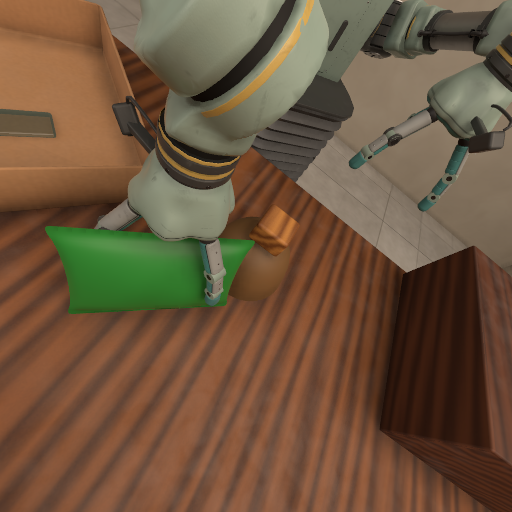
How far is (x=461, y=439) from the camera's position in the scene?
30.9 cm

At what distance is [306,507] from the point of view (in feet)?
1.050

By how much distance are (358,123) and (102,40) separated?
220.2cm

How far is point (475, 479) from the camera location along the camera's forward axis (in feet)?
1.186

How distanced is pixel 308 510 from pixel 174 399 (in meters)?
0.227

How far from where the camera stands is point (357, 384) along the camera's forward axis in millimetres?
429

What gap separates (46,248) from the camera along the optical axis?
0.324 m

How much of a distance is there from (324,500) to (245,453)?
0.427 feet

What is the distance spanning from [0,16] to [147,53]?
59.4 centimetres

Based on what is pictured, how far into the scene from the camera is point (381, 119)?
2080 millimetres

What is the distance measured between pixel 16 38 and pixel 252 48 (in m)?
0.616

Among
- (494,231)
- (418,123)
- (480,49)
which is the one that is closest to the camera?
(418,123)

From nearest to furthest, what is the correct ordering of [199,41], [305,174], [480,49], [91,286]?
1. [199,41]
2. [91,286]
3. [480,49]
4. [305,174]

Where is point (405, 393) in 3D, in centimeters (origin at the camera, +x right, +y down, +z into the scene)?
(24.8, 22.8, 41.0)

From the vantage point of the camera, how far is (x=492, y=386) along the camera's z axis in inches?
12.86

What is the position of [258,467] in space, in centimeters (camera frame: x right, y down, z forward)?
(0.3, 27.2, 31.7)

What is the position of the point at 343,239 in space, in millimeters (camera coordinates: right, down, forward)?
(205, -39, 580)

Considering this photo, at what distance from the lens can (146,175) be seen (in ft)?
0.620

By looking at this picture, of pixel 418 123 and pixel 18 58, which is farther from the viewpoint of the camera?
pixel 18 58

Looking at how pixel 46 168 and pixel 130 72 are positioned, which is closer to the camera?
pixel 46 168

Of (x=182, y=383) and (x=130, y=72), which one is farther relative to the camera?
(x=130, y=72)

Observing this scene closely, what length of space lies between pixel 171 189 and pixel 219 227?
0.053 m

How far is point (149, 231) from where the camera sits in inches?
15.42
